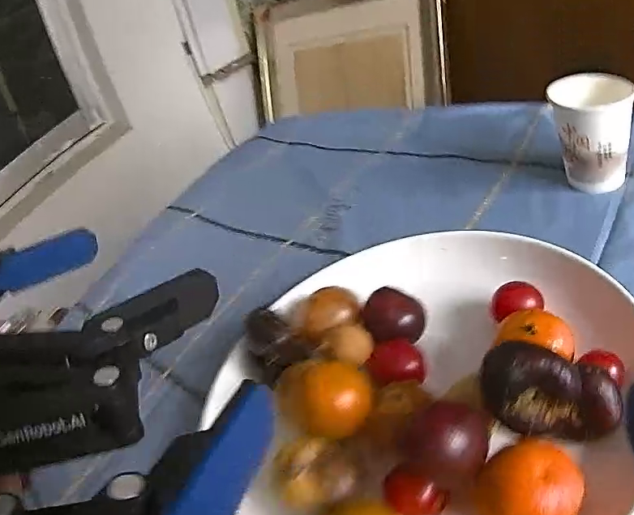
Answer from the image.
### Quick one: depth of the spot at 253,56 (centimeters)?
The camera is 160.3 centimeters from the spot at 253,56.

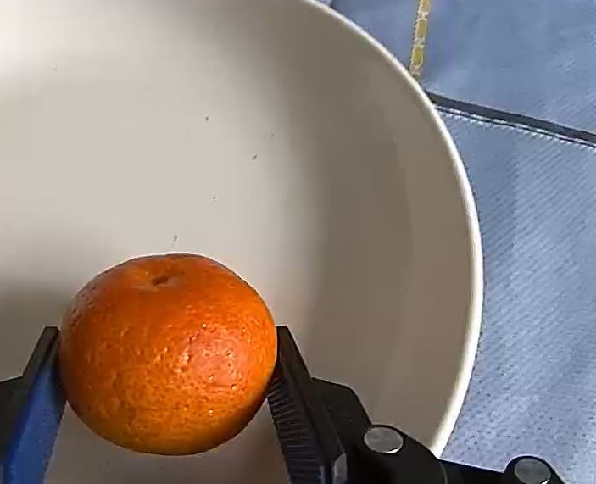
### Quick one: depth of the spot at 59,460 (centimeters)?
The camera is 12.4 centimeters from the spot at 59,460.

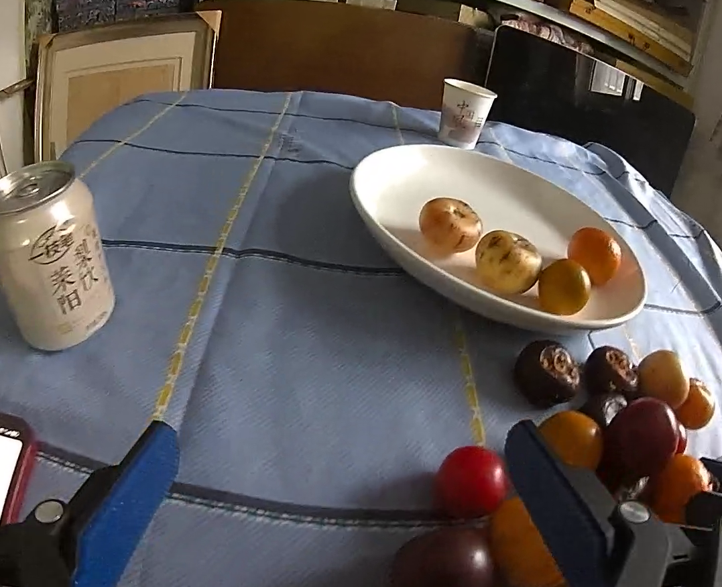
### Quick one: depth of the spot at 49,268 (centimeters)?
The camera is 15.2 centimeters from the spot at 49,268.

